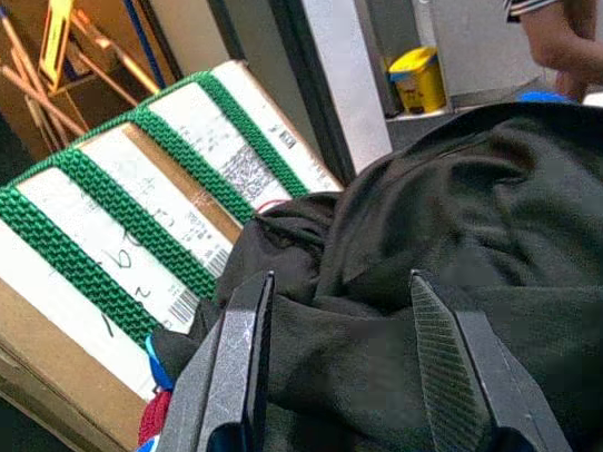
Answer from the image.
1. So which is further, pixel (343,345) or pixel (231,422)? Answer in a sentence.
I think pixel (343,345).
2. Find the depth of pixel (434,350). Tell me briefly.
About 0.094m from the camera.
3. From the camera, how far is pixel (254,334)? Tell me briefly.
About 0.082m.
